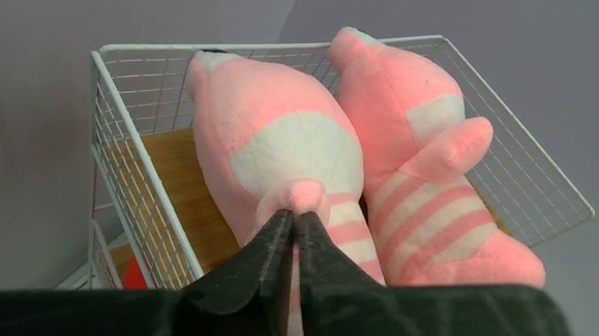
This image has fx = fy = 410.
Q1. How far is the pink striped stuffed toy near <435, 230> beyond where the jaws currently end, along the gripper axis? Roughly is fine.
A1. approx. 0.03m

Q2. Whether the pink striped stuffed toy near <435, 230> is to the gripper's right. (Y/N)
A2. Y

